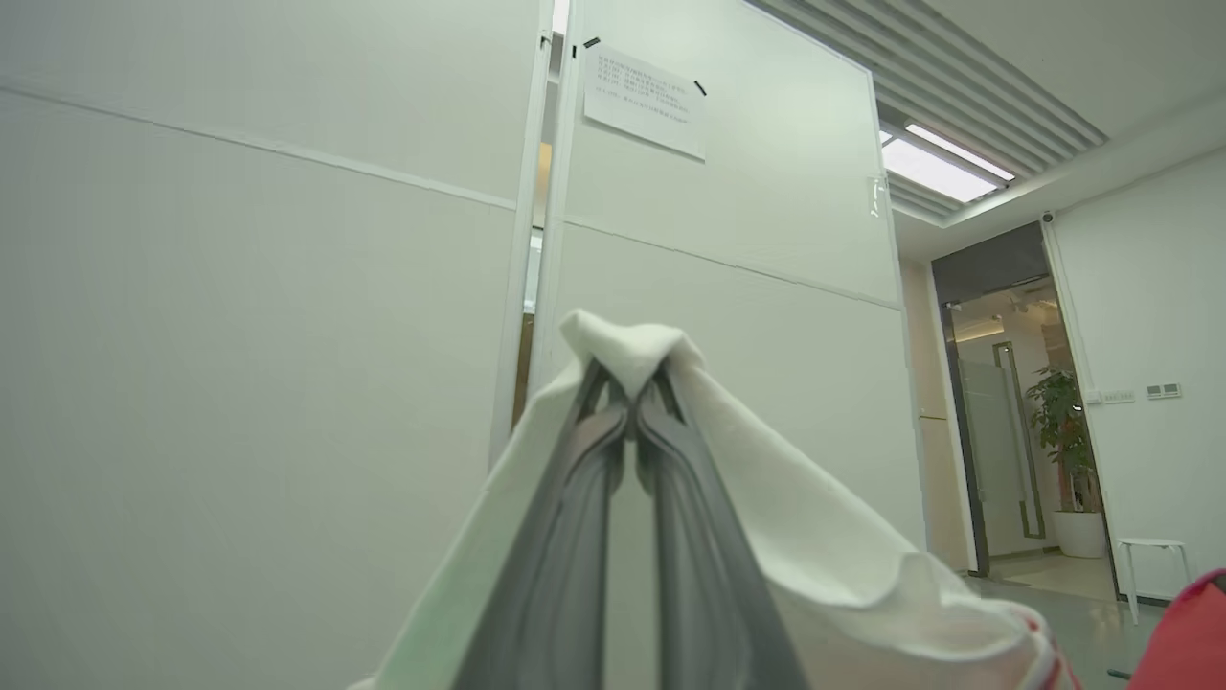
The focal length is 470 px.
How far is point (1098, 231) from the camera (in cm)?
296.2
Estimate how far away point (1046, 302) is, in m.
3.589
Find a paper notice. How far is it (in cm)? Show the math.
Position in the image: (644, 102)
Edge pixels: (583, 76), (702, 126)
Span in the image = √((702 − 583)² + (126 − 76)²) = 129 px
True span ≈ 29.6 cm
Distance from the camera = focal length × true span / span in the image = 470 × 29.6 / 129 = 107.8 cm
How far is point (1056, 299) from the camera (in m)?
3.236
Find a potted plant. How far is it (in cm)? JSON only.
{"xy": [1059, 412], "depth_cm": 346.4}
